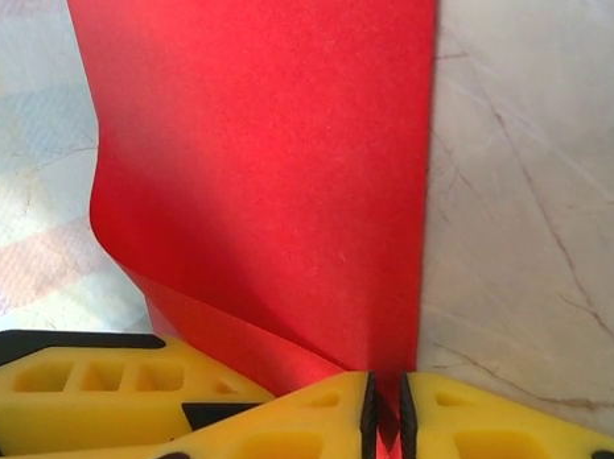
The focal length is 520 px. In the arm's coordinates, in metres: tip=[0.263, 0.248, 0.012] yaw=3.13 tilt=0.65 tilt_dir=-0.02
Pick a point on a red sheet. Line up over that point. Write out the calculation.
Red sheet: at (255, 19)
Going straight down, the gripper lands at: (392, 393)
Gap right in the picture ≈ -0.025 m
Gap up in the picture ≈ 0.063 m
Picture right, in the arm's axes = (cos(yaw), sin(yaw)) = (cos(3.13), sin(3.13)) = (-1.000, 0.012)
Picture up, in the arm's axes = (-sin(yaw), cos(yaw)) = (-0.012, -1.000)
Move = gap right × picture right + gap up × picture up = -0.025 × (-1.000, 0.012) + 0.063 × (-0.012, -1.000) = (0.024, -0.063) m
Target = tip + move = (0.263, 0.248) + (0.024, -0.063) = (0.287, 0.185) m
Length of the move = √(0.024² + (-0.063)²) = 0.067 m
Lined up already (within 0.02 m)? 0.067 ≥ 0.02, so no
